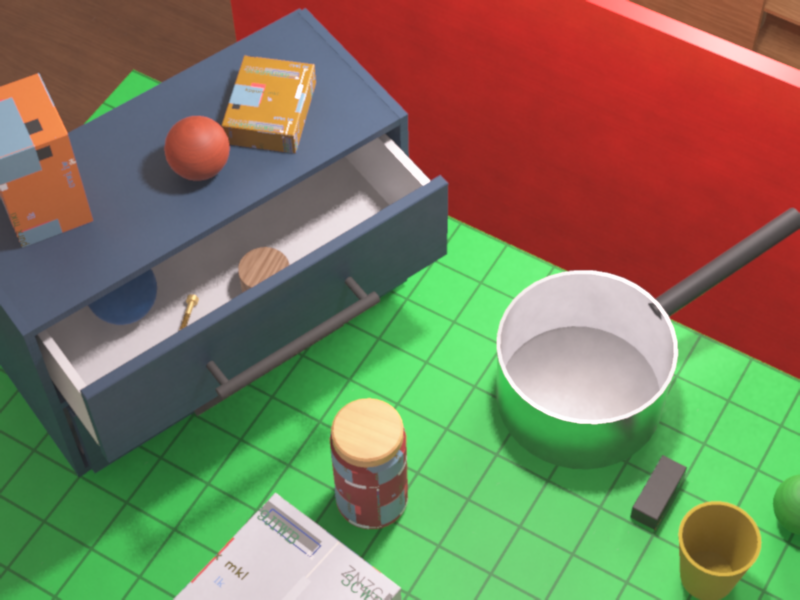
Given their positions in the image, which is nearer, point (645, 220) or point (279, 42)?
point (279, 42)

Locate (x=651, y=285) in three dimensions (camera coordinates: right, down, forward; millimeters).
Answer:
(309, -18, 1992)

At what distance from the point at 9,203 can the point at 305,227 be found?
12.37 inches

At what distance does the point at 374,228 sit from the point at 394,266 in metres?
0.078

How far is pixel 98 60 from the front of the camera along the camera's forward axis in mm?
2731

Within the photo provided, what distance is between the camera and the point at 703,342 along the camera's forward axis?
5.385 feet

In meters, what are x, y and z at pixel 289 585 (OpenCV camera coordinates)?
(-0.098, 0.253, 1.438)

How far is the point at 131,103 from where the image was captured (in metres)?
1.496

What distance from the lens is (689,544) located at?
1.488 meters

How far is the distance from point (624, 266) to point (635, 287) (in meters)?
0.431

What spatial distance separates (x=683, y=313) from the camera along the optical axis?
6.564 ft

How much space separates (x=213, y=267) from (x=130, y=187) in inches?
5.31

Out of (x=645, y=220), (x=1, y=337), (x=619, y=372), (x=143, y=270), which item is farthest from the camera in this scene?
(x=645, y=220)

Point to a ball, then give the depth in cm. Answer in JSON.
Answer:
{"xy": [196, 148], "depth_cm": 140.0}

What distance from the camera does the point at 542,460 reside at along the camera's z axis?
5.151 feet

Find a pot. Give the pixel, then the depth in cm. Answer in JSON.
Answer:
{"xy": [600, 356], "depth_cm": 163.0}

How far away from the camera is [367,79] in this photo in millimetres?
1506

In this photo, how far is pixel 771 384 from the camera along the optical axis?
1613 millimetres

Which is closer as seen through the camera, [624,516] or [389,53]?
[624,516]
